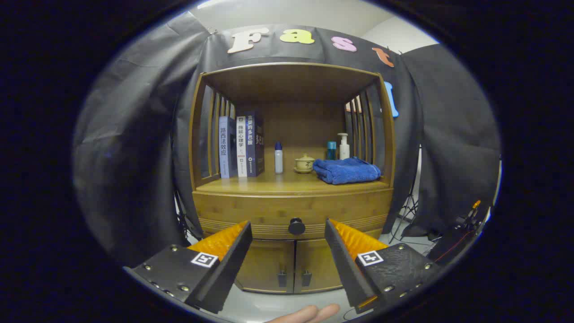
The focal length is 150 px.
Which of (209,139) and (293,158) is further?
(293,158)

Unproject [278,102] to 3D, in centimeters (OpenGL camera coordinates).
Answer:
(-5.1, 34.6, -61.8)

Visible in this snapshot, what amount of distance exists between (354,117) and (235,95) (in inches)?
20.14

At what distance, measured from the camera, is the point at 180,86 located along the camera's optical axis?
49.9 cm

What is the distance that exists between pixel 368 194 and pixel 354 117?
0.419 m

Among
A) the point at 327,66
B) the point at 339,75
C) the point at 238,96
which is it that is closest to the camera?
the point at 327,66

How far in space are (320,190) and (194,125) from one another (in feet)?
1.218

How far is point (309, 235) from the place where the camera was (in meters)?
0.330

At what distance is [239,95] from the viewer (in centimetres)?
49.8

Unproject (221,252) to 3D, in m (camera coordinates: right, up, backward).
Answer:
(-0.048, -0.069, -0.078)

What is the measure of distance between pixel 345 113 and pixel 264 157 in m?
0.462

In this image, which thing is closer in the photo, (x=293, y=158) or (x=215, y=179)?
(x=215, y=179)

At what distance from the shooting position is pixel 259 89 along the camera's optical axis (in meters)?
0.459

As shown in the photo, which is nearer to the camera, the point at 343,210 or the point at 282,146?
the point at 343,210

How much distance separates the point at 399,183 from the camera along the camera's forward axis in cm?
78.6

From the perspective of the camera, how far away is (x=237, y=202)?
318 mm

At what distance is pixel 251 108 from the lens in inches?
25.05

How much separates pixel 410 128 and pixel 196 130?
1171 mm

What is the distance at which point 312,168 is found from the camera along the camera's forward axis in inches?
22.52

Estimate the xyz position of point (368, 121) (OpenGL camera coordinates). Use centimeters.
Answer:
(29.3, 19.6, -46.2)

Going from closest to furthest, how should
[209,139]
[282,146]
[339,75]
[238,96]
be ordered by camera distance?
[339,75] → [209,139] → [238,96] → [282,146]

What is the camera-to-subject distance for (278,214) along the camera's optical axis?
1.060 ft

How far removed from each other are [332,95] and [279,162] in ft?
1.272
